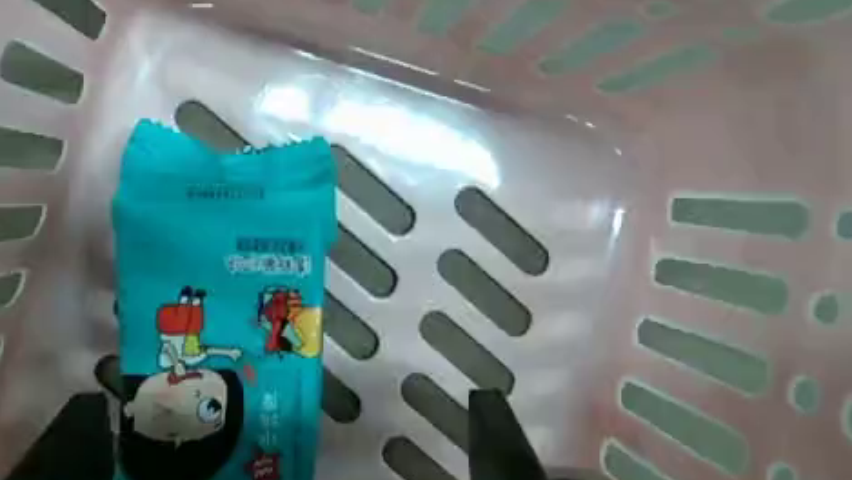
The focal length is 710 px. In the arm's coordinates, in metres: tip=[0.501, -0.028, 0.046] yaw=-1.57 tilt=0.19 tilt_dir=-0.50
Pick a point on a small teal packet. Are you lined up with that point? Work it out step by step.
Small teal packet: at (220, 353)
Going straight down, the gripper lands at: (293, 395)
Gap right in the image ≈ -0.017 m
Gap up in the image ≈ 0.011 m
Image right, in the arm's axes = (cos(yaw), sin(yaw)) = (cos(-1.57), sin(-1.57)) = (0.001, -1.000)
Image up, in the arm's axes = (-sin(yaw), cos(yaw)) = (1.000, 0.001)
Move = gap right * image right + gap up * image up = -0.017 * (0.001, -1.000) + 0.011 * (1.000, 0.001) = (0.011, 0.017) m
Goal = tip + move = (0.501, -0.028) + (0.011, 0.017) = (0.512, -0.011) m
Length of the move = sqrt(0.011^2 + 0.017^2) = 0.02025 m
Lined up (within 0.02 m)? 0.02025 >= 0.02, so no
